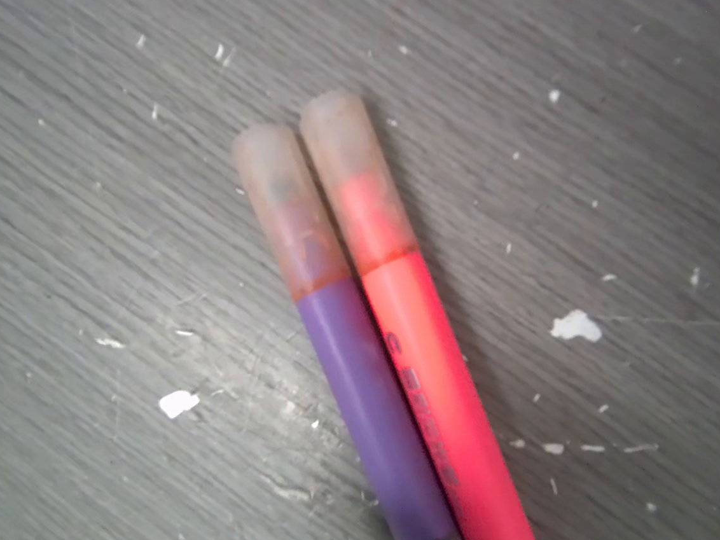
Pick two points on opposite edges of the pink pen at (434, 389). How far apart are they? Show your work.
Real span ≈ 1.4 cm
Edge pixels: (409, 399), (469, 376)
Apparent span = √((469 − 409)² + (399 − 376)²) = 64 px
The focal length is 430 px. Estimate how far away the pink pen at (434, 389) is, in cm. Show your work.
Depth = focal length × real span ÷ apparent span = 430 × 1.4 ÷ 64 = 9.4 cm
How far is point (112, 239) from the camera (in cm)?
11.6
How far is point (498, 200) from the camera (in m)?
0.101
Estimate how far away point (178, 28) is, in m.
0.107
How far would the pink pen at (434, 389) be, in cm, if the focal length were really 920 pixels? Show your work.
Depth = focal length × real span ÷ apparent span = 920 × 1.4 ÷ 64 = 20.1 cm
